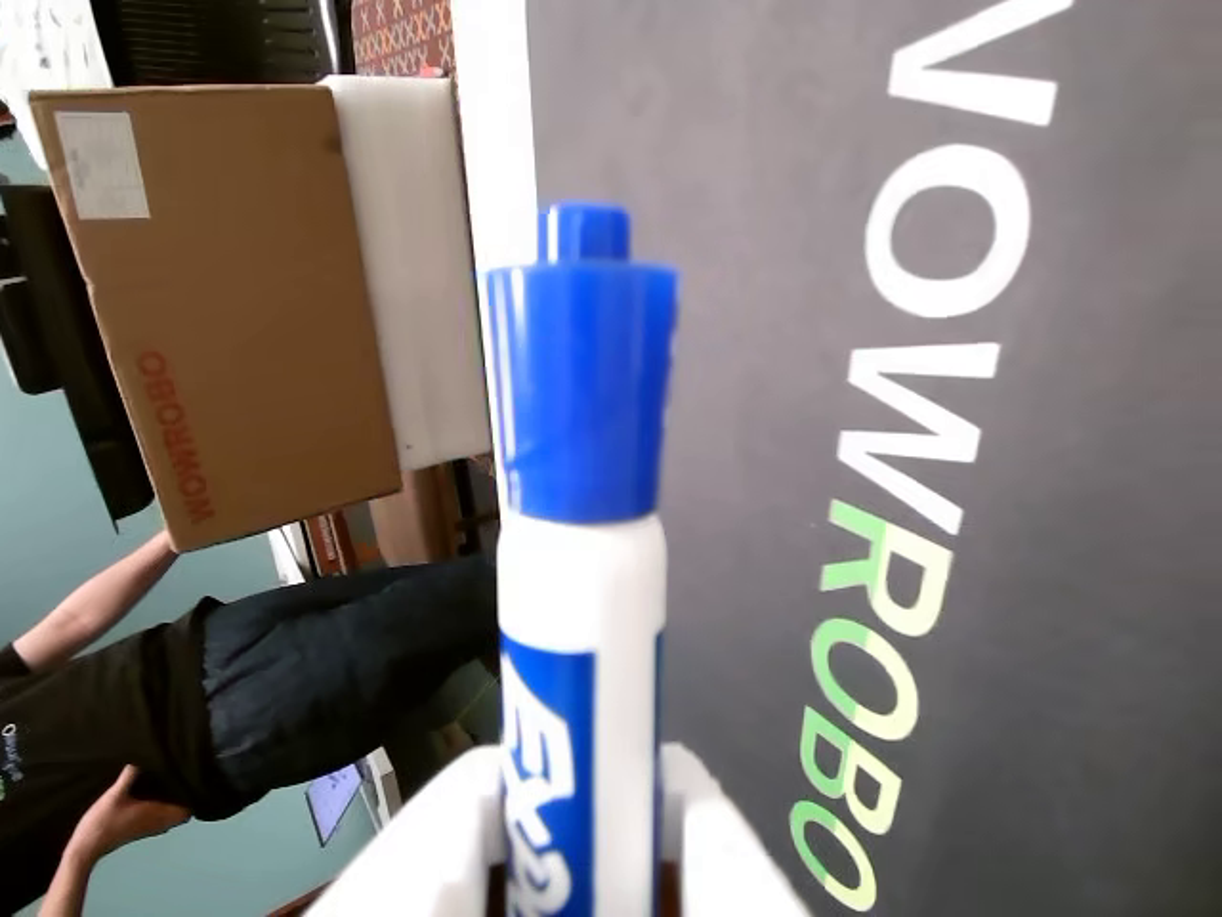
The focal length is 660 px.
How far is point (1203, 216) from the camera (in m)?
0.12
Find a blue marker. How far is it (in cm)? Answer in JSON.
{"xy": [583, 319], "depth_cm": 6.5}
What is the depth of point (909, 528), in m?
0.18
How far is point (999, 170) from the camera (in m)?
0.14
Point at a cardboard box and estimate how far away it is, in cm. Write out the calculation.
Position in the image: (205, 201)
Edge pixels: (178, 88), (294, 517)
Apparent span = √((294 - 178)² + (517 - 88)²) = 444 px
True span ≈ 35.8 cm
Distance = focal length × true span / apparent span = 660 × 35.8 / 444 = 53.2 cm
